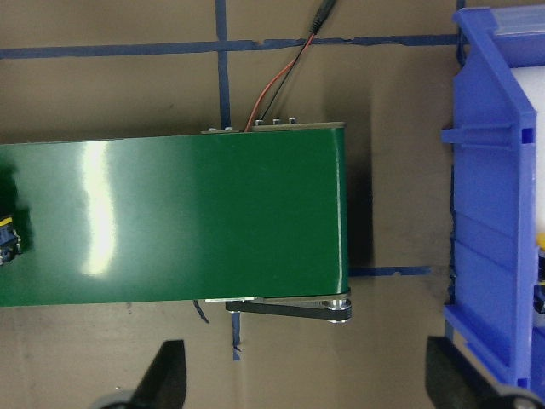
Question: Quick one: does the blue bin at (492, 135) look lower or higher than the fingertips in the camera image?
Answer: Higher

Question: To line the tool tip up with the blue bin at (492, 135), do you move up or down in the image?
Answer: Up

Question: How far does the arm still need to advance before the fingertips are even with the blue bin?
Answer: Around 16.2 centimeters

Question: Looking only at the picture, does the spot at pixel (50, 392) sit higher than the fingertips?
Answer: No

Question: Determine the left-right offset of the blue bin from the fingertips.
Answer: 15.9 centimeters to the right

